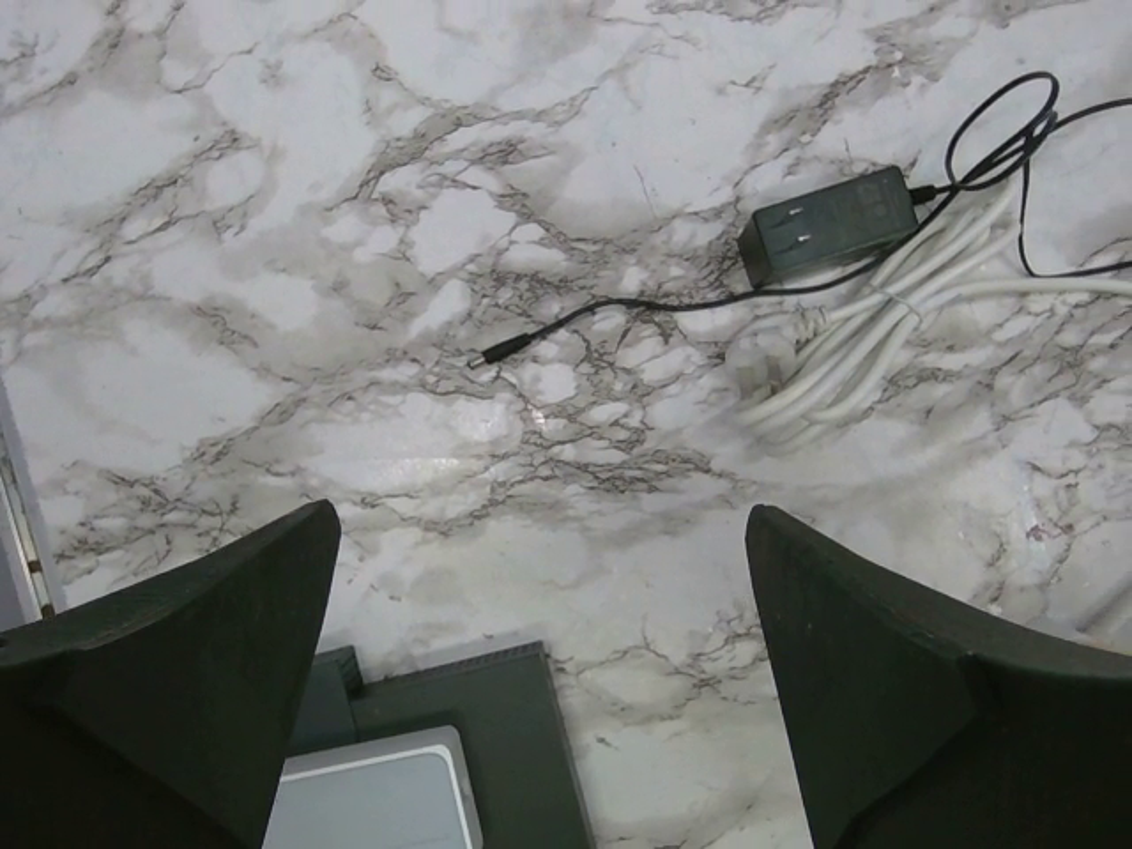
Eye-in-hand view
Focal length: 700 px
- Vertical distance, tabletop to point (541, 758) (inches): 1
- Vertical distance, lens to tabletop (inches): 15
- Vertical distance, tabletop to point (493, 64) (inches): 0
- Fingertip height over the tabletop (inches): 9
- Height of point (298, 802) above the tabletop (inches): 2
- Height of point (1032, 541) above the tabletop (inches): 0
